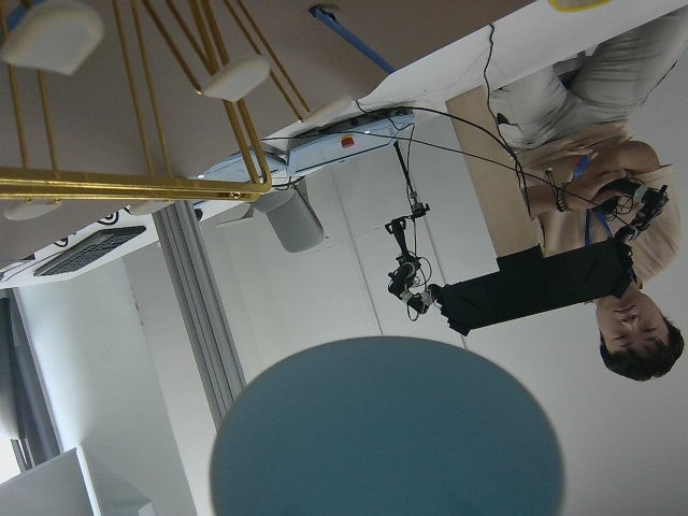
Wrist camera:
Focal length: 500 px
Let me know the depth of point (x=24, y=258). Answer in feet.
3.1 ft.
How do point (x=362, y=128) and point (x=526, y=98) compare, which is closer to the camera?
Point (x=362, y=128).
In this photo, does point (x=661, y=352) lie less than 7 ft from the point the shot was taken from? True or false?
True.
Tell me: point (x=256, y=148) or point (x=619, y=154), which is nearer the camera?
Point (x=256, y=148).
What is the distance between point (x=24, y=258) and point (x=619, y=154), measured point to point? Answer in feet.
5.0 ft.
